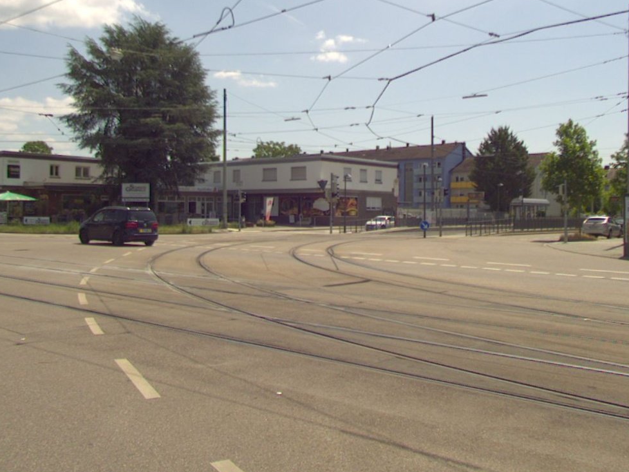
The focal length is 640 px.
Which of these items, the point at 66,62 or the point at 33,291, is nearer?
the point at 33,291

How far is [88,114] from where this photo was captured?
5640 cm

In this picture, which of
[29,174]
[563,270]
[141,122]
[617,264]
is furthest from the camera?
[29,174]

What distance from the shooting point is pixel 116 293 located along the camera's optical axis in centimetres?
1153

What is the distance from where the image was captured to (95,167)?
68.9 m

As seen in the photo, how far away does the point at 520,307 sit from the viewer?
10.5 metres

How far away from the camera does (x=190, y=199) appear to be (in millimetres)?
71667

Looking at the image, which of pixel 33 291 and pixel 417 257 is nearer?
pixel 33 291

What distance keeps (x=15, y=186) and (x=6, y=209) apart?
7.60 meters

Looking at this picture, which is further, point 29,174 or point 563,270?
point 29,174

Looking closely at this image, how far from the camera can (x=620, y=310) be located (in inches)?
401

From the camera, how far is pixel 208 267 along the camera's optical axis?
57.3ft

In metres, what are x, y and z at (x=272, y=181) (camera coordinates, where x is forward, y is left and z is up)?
(68.15, 4.54, 5.65)

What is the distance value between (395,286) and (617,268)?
9.54 m

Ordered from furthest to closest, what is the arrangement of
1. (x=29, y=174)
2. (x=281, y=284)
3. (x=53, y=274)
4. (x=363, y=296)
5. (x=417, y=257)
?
(x=29, y=174), (x=417, y=257), (x=53, y=274), (x=281, y=284), (x=363, y=296)

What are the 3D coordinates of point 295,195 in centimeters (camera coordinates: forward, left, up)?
(6867, 206, 426)

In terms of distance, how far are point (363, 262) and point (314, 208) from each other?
154ft

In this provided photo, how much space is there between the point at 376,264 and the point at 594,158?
27.0 m

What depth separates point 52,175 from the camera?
68.8 metres

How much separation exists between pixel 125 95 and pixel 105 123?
549 cm

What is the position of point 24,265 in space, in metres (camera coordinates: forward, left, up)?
(17.80, 8.08, -0.79)

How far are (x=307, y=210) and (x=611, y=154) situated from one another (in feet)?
97.4

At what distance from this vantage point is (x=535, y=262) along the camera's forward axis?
2134cm
